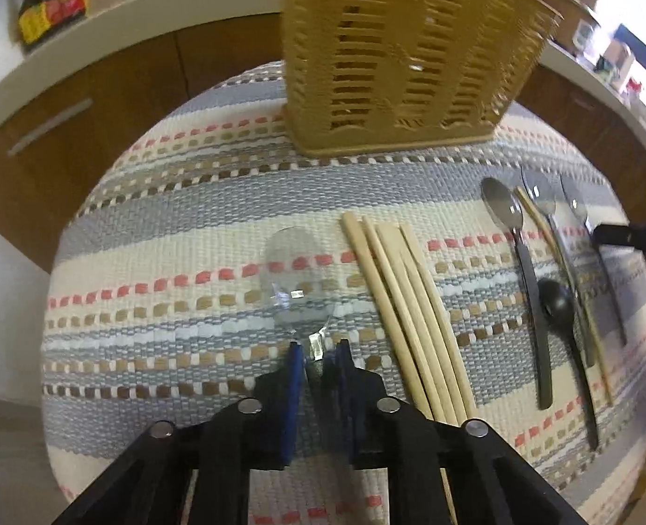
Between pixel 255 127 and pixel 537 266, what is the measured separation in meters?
0.228

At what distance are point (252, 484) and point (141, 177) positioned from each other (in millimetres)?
203

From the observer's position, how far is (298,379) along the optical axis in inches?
3.84

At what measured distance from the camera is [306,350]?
130mm

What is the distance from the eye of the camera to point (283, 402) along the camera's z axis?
0.082 metres

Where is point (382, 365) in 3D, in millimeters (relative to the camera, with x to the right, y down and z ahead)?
(29, 49, 129)

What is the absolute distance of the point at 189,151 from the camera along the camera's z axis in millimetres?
182

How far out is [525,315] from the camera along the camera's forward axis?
0.145 meters

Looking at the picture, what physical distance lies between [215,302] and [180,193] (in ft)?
0.261

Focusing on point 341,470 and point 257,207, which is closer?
point 341,470

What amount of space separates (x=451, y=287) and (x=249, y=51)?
0.973 feet

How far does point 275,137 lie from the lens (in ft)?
0.625

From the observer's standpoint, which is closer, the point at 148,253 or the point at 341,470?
the point at 341,470

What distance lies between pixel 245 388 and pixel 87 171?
14.24 inches

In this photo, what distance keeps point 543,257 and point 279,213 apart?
0.187 metres

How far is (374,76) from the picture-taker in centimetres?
13.5

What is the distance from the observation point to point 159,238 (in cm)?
15.1

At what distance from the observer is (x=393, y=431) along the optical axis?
0.069 meters

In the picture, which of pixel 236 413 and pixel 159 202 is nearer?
pixel 236 413

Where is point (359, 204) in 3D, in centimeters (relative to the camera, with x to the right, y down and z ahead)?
(2.2, -3.5, 16.9)

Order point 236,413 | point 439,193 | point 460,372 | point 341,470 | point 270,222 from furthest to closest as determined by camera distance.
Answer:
point 439,193 → point 270,222 → point 460,372 → point 341,470 → point 236,413

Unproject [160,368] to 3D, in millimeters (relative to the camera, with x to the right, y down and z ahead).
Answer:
(-81, 51, 120)

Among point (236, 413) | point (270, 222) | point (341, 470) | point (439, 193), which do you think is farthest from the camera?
point (439, 193)
